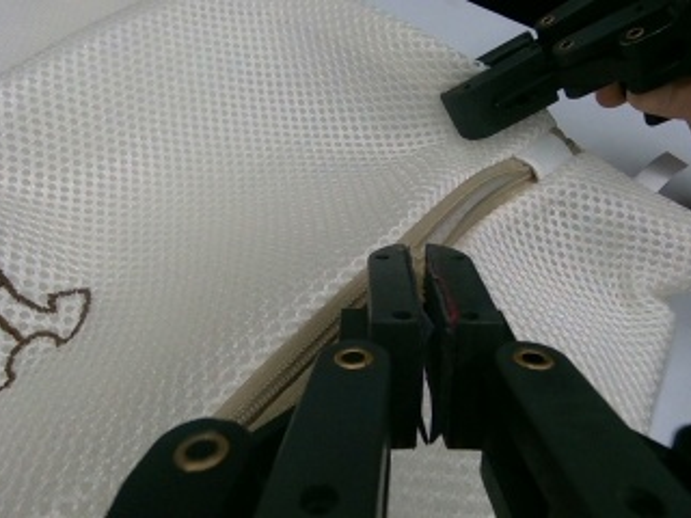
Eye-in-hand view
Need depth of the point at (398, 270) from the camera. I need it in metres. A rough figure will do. Roughly 0.09 m.
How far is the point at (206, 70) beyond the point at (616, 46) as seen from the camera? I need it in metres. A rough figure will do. 0.05 m farther.
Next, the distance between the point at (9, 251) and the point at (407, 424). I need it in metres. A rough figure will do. My estimate is 0.16 m.
